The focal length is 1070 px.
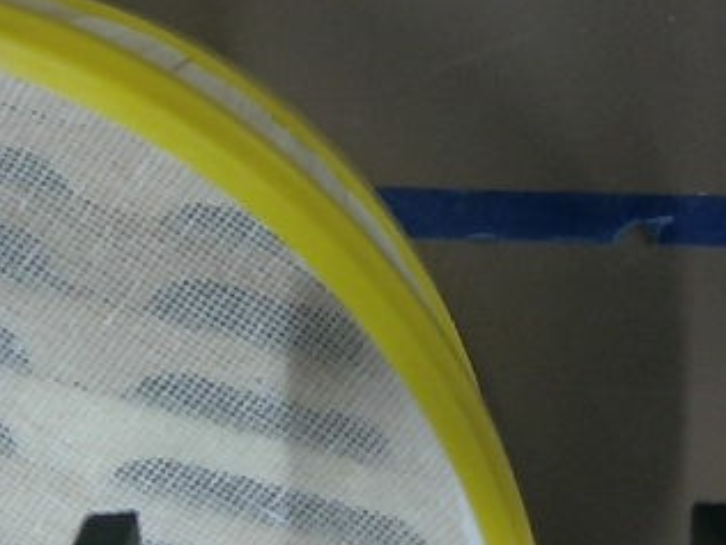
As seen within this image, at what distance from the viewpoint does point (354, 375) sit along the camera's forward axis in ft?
0.598

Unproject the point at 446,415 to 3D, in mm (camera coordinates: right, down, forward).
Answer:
(11, 19, 149)

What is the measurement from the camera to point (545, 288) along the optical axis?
0.207 m

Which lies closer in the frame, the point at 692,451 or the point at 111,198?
the point at 111,198

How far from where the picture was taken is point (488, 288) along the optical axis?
0.676 ft

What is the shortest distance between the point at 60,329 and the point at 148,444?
2.5 centimetres

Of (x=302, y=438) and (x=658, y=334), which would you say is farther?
(x=658, y=334)

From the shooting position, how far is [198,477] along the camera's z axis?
0.188 metres

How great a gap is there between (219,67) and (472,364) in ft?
0.245

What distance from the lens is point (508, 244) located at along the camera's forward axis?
0.204 metres

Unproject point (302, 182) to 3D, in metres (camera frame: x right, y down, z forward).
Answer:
(-0.008, -0.012, 0.143)

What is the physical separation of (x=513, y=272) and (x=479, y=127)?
0.094ft

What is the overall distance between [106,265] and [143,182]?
0.016 metres

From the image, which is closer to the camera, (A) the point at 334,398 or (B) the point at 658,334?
(A) the point at 334,398

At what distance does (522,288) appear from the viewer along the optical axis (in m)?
0.206

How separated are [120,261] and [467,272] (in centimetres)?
6.6

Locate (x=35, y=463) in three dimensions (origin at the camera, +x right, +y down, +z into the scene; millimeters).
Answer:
(-56, 33, 187)

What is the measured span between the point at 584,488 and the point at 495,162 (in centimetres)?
6.8

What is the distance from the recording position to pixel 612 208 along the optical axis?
203 millimetres

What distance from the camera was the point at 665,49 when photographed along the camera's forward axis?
0.196 meters

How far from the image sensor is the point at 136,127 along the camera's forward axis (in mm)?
136
